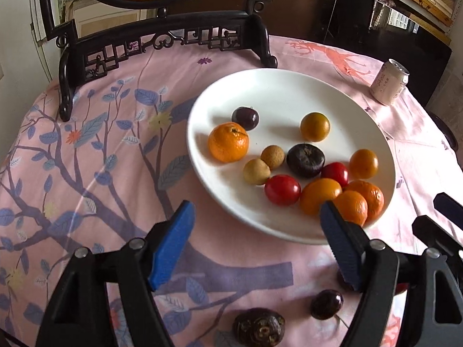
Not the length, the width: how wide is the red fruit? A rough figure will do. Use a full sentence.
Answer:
Side to side, the width of the red fruit is about 3 centimeters.
